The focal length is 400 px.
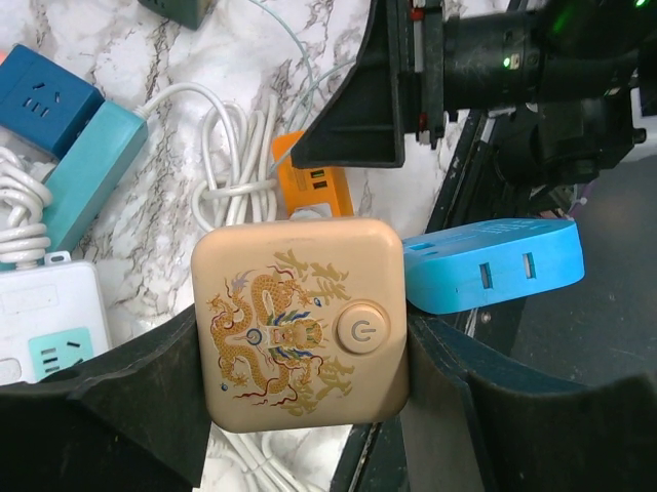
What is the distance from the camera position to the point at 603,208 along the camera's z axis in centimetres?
52.0

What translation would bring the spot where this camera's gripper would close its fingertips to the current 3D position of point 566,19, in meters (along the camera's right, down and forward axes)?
(0.120, -0.130, 0.043)

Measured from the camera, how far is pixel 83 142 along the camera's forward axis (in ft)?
0.985

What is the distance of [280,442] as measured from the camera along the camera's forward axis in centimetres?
37.3

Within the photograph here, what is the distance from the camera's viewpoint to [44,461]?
0.181 ft

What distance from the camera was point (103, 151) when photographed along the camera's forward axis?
1.000ft

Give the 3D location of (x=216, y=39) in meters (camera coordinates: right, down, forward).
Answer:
(-0.113, -0.207, 0.390)

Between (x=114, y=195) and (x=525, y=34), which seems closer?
(x=525, y=34)

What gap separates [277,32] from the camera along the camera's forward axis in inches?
16.12

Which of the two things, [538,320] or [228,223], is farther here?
[538,320]

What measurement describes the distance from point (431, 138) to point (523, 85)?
61mm

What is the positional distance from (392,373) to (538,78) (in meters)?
0.217

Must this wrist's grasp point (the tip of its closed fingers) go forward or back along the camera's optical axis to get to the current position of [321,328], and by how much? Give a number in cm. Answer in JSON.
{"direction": "back", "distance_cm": 4.5}

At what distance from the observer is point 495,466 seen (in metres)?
0.062

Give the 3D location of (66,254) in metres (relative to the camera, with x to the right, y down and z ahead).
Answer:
(-0.190, 0.003, 0.285)

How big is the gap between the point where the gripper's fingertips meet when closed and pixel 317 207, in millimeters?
199

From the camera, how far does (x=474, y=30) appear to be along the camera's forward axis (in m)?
0.238

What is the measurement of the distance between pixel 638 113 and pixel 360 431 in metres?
0.373

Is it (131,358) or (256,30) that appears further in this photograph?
(256,30)

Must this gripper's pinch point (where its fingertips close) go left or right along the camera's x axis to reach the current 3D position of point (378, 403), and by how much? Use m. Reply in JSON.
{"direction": "right", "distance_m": 0.019}

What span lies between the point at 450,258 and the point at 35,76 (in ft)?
1.078

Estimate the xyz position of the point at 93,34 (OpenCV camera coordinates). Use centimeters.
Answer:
(-21.3, -19.5, 35.7)

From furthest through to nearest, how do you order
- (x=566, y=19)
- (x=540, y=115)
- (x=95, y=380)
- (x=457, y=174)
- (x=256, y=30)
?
(x=457, y=174), (x=256, y=30), (x=540, y=115), (x=566, y=19), (x=95, y=380)

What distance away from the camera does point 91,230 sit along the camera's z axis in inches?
13.50

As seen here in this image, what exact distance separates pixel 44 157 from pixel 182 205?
0.110 meters

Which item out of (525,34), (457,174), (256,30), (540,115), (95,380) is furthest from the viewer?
(457,174)

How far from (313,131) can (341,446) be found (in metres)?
0.298
